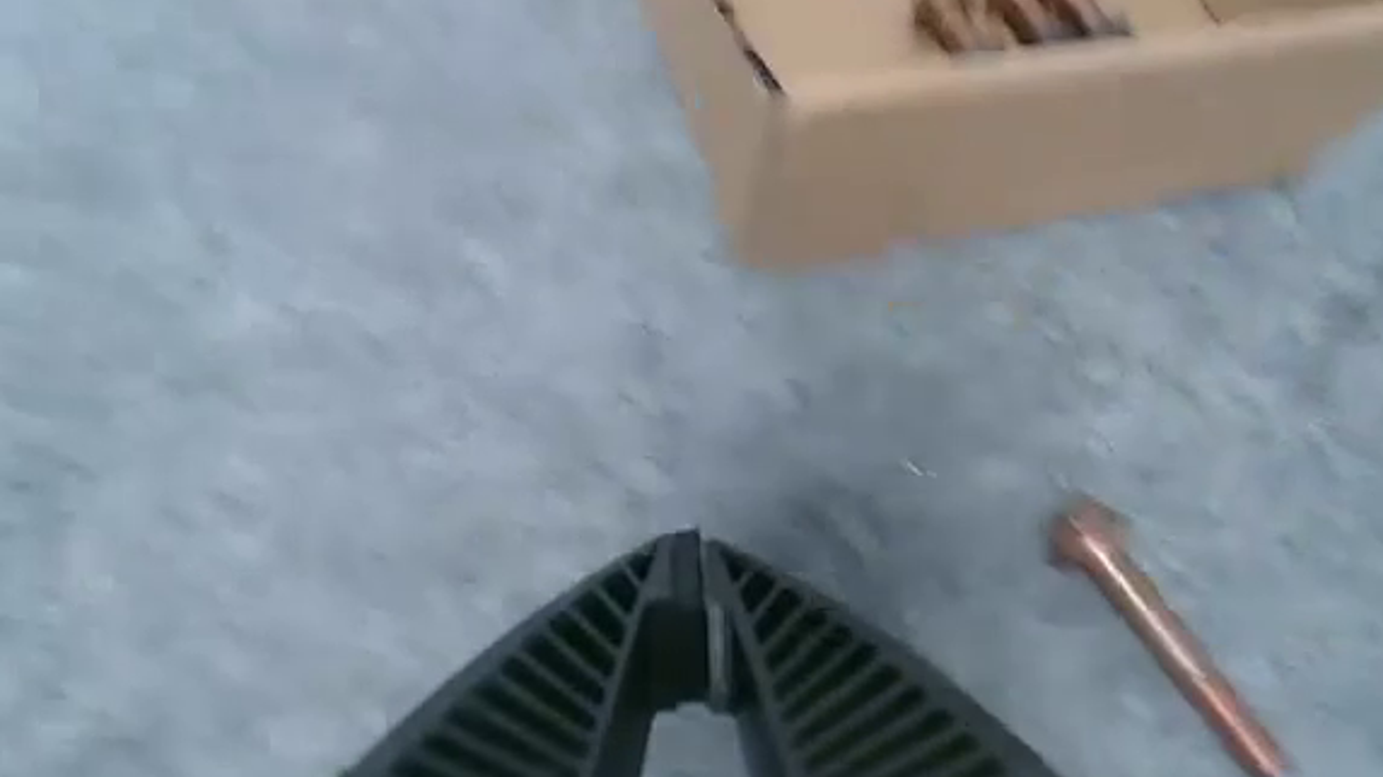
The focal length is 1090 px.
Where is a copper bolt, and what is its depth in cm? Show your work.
Position in the image: (1087, 534)
Edges: (1065, 513), (1283, 754)
Span in the image = √((1283 - 1065)² + (754 - 513)²) = 325 px
Actual span ≈ 7.0 cm
Distance = focal length · actual span / span in the image = 1090 · 7.0 / 325 = 23.5 cm
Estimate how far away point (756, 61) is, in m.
0.244
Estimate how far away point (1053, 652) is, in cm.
25.1
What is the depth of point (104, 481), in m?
0.232
